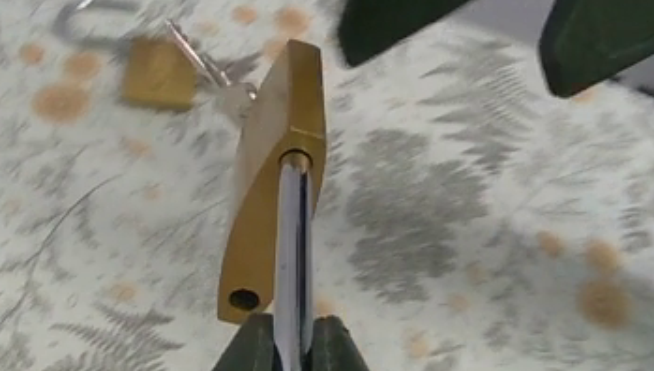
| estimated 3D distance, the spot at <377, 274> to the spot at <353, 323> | 4.2 cm |
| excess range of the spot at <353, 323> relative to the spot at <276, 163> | 33.4 cm |
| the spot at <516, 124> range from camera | 65.0 cm |
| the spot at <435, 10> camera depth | 26.2 cm |
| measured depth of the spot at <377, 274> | 53.4 cm |
